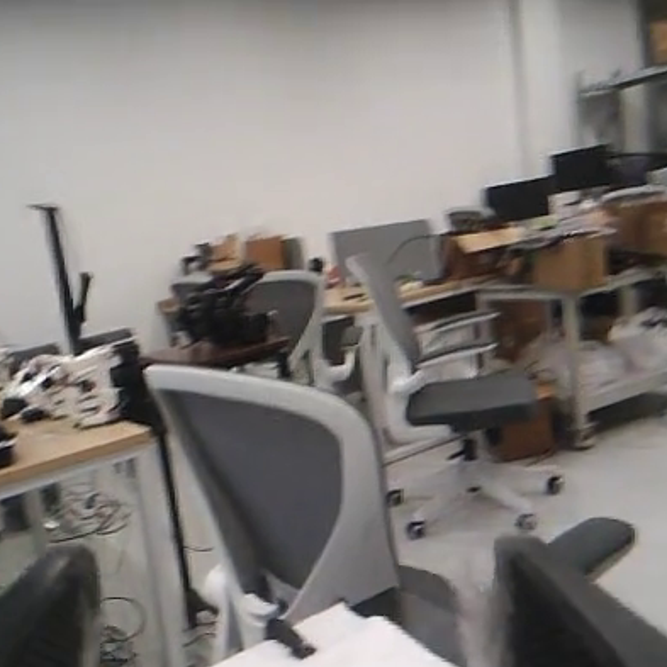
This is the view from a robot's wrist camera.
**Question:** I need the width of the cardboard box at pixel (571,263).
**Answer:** 0.29 meters

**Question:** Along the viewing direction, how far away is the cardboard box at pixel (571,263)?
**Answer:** 3.42 meters

